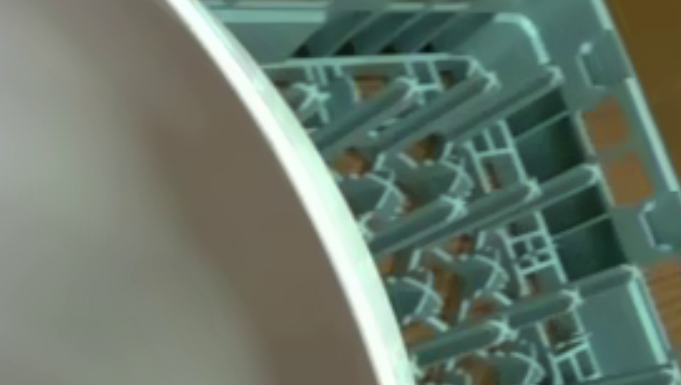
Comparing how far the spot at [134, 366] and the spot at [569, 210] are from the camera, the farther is the spot at [569, 210].
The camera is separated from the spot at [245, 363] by 0.107 meters.
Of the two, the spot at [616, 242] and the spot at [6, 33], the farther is the spot at [616, 242].
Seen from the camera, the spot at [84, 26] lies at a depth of 0.104 meters.
